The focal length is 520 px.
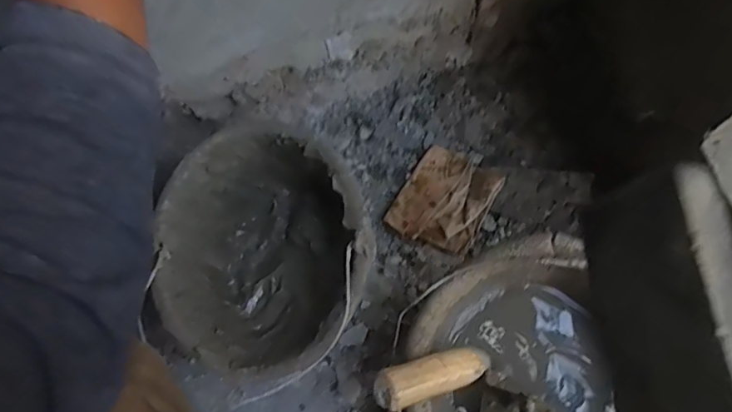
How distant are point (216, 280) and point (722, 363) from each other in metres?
0.507

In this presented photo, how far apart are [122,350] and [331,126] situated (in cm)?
48.6

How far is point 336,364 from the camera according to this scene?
0.632 m

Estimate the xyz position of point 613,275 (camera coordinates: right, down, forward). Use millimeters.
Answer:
(146, 41, 301)

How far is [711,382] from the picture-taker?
24.3 centimetres

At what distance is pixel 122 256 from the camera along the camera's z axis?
0.908ft

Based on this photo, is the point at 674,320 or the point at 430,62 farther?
the point at 430,62

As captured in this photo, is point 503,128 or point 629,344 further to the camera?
point 503,128

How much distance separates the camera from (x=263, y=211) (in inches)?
25.70

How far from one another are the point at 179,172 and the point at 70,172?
10.76 inches

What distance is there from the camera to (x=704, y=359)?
0.812 ft

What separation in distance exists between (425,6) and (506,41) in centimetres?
17.5

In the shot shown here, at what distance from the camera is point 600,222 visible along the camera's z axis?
1.045 ft

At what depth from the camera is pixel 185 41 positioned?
1.606 ft

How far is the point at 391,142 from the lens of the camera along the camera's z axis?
2.310 feet

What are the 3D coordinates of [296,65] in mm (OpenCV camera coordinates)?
(-77, -157, 584)

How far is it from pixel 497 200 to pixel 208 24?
0.381 meters

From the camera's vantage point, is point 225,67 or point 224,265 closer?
point 225,67

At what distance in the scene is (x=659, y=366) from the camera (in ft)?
0.887

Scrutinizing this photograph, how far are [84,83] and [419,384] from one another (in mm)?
325

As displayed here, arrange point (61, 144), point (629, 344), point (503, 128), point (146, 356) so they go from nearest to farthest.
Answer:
point (61, 144) → point (629, 344) → point (146, 356) → point (503, 128)

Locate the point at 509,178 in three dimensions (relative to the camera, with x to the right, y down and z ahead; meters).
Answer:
(0.181, -0.035, 0.648)

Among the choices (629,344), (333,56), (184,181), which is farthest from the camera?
(333,56)
